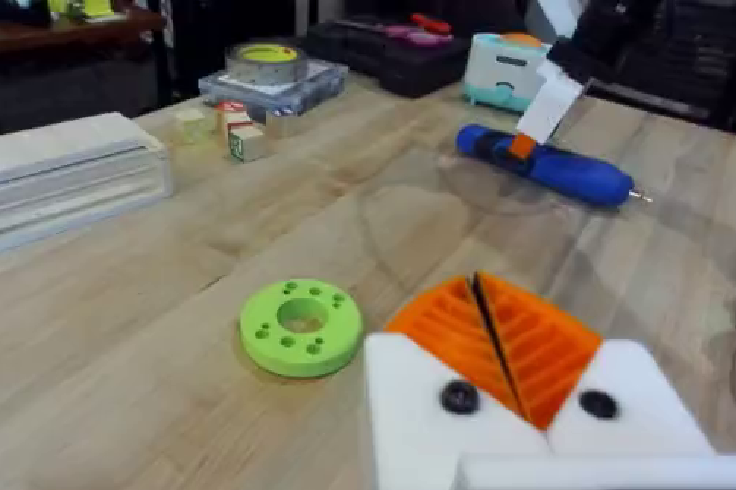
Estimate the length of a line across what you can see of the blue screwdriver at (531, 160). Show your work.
True size ≈ 23.2 cm
Endpoints: (457, 135), (649, 200)
Size in the image = √((649 − 457)² + (200 − 135)²) = 203 px
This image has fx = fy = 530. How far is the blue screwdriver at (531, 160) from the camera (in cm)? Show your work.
Depth = focal length × true size ÷ size in the image = 530 × 23.2 ÷ 203 = 60.6 cm
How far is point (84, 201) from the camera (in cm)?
49.7
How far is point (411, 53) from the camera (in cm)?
79.0
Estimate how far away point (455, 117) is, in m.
0.766
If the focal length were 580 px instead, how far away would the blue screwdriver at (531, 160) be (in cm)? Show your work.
Depth = focal length × true size ÷ size in the image = 580 × 23.2 ÷ 203 = 66.3 cm
